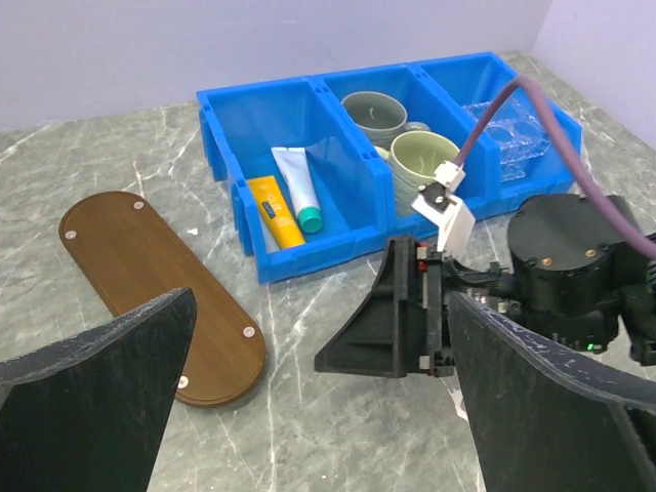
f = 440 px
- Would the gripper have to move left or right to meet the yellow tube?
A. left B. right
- A
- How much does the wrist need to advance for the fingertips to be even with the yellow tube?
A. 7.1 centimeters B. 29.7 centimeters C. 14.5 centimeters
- B
